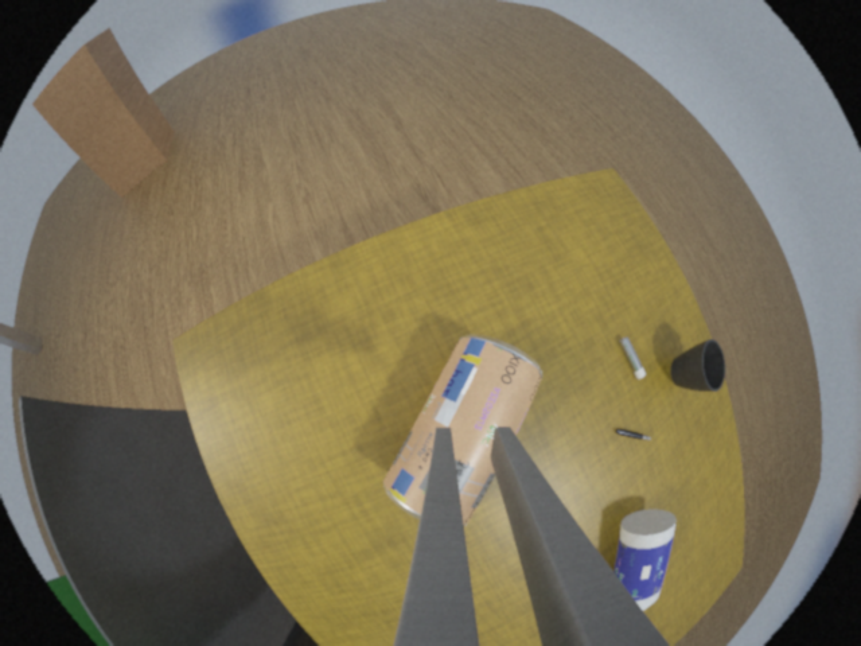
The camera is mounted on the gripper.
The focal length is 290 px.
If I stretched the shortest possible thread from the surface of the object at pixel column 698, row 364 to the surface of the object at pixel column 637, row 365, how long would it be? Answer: 2.0 inches
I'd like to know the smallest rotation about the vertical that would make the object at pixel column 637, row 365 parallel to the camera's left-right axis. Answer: 61°
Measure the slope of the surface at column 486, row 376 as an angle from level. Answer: 18°
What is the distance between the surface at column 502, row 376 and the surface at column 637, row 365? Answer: 6.9 inches
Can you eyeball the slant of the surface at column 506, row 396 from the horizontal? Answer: 11°
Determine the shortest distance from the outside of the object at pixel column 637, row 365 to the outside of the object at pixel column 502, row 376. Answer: 4.6 inches
